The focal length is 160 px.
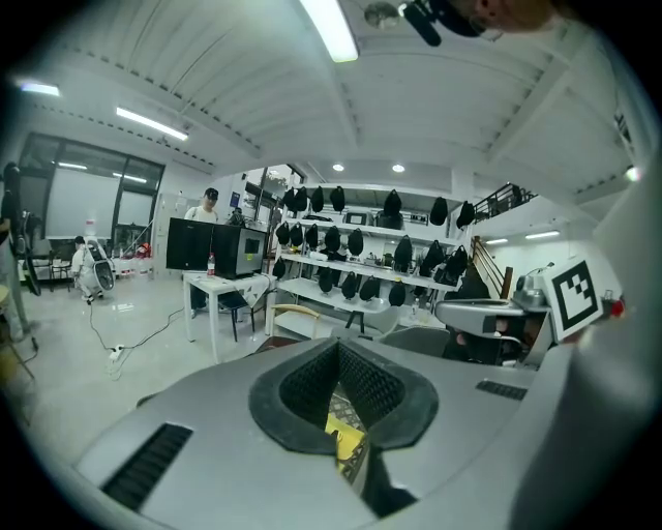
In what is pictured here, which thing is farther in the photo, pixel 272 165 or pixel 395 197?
pixel 272 165

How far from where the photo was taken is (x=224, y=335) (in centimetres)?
150.4

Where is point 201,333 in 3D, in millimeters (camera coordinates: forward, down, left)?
(1396, 825, 1525)

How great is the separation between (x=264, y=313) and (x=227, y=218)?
343.7cm

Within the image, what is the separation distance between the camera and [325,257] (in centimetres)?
162.4

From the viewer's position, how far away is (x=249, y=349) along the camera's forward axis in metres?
1.42

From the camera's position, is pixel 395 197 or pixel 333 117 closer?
pixel 395 197

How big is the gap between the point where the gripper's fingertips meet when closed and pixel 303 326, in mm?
1925

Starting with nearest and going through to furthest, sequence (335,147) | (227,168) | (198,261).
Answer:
1. (198,261)
2. (335,147)
3. (227,168)

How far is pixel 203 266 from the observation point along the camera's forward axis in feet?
4.04

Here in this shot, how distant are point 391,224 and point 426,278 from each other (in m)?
0.64

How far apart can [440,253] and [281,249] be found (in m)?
1.62

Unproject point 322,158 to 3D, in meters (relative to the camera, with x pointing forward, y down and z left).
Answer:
(2.230, -1.662, 0.176)

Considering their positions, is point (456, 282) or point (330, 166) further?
point (330, 166)

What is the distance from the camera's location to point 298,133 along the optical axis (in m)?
1.97

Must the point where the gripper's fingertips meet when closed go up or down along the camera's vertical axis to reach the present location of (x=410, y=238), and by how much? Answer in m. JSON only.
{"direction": "up", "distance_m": 0.281}

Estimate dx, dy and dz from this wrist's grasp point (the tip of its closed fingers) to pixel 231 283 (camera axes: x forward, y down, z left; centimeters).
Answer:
(107.1, 12.0, 87.0)

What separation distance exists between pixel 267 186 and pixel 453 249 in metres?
6.37

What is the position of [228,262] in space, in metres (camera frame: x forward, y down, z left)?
(1.214, -0.002, 0.916)

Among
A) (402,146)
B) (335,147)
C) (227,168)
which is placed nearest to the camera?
(402,146)

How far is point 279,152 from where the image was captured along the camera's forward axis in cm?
240.1

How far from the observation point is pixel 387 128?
1.62 meters

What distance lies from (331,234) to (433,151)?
6.228 ft

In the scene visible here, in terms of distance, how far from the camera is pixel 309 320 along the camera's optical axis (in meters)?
2.03

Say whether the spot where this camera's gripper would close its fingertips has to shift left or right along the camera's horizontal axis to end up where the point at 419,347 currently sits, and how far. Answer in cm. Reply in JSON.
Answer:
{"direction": "right", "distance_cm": 53.7}

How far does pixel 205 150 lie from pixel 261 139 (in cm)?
147.2

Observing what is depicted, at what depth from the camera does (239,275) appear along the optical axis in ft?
4.61
